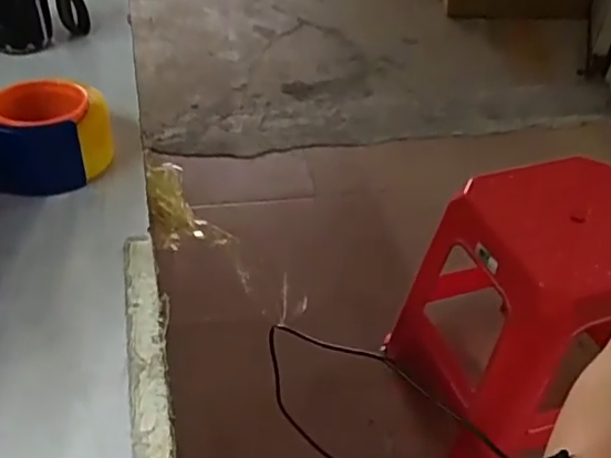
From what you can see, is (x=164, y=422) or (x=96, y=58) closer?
(x=164, y=422)

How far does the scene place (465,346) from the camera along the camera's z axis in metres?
1.40

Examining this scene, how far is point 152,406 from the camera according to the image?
38.2cm

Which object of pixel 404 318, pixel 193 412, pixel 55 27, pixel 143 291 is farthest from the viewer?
pixel 404 318

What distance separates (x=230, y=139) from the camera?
2.00 metres

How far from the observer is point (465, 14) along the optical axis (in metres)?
2.76

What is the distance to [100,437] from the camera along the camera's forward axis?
370mm

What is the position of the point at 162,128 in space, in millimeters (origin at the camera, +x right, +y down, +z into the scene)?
(-473, -327, 2094)

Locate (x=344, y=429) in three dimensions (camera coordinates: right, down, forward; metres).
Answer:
(0.079, 0.409, 1.276)

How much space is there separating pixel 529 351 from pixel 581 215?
23.9 centimetres

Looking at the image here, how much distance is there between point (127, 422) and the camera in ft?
1.23

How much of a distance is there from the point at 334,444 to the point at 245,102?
4.415ft

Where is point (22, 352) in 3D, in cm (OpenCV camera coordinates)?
(-18.9, 8.3, 41.3)

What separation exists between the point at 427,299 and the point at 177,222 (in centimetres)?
79.7

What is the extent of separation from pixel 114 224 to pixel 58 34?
0.34m

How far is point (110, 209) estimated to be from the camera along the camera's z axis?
522 millimetres

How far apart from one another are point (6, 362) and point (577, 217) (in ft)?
2.98

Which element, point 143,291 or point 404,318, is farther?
point 404,318

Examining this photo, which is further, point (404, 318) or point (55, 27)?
point (404, 318)

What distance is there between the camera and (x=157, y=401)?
38.5cm

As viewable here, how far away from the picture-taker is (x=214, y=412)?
3.926ft

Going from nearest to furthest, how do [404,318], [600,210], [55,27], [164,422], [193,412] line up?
[164,422] < [55,27] < [600,210] < [193,412] < [404,318]

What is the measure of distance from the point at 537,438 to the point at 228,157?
48.99 inches
